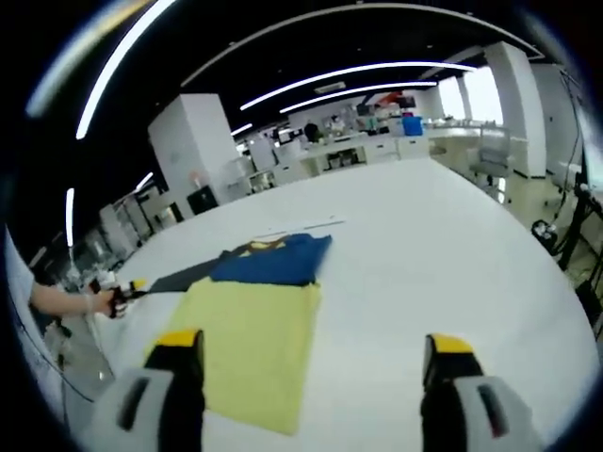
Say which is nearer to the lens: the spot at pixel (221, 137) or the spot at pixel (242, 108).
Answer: the spot at pixel (221, 137)
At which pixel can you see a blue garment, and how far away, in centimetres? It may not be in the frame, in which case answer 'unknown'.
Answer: (273, 259), 44.2 cm
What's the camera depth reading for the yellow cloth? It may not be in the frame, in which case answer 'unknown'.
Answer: 25.9 cm
